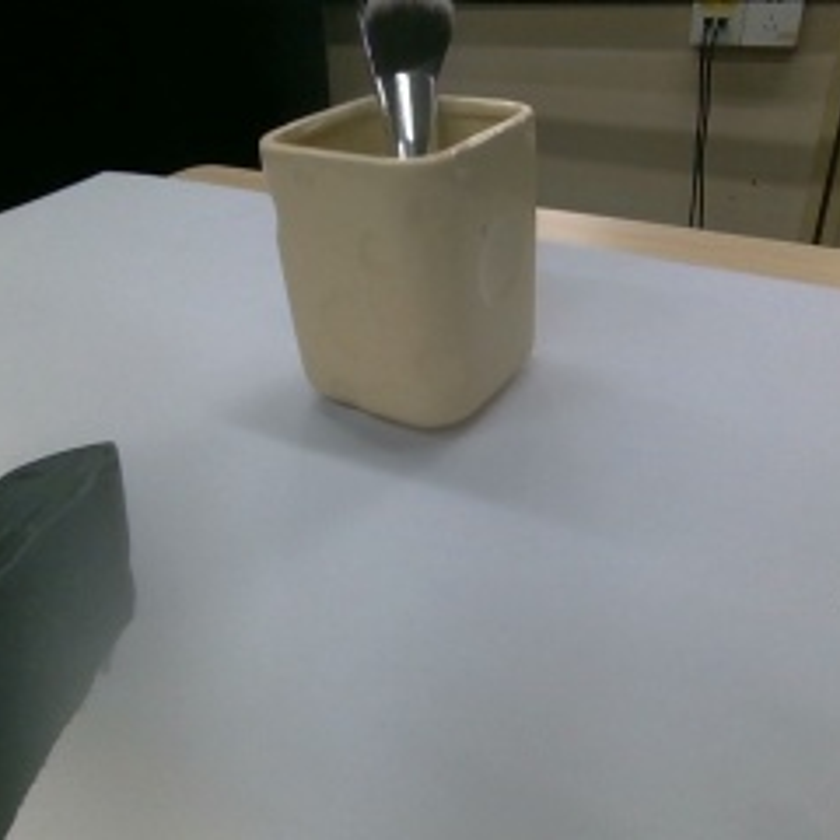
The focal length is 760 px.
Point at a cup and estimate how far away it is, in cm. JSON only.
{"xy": [411, 253], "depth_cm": 25.1}
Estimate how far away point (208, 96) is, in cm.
112.7
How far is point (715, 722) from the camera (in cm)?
19.0
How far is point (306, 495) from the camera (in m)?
0.28
